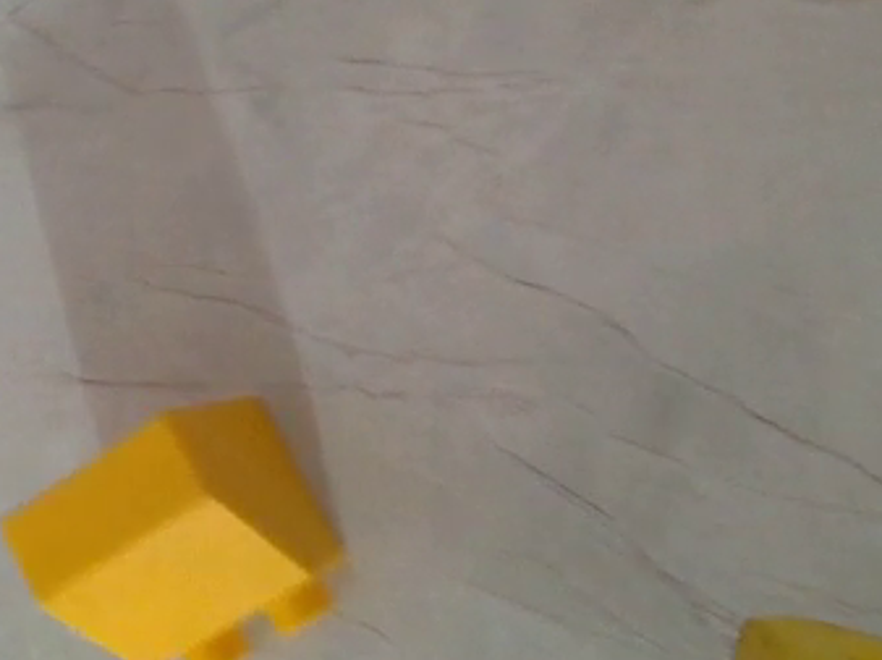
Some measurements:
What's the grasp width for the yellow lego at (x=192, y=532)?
40 millimetres.
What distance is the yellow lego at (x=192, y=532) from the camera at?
136 millimetres.
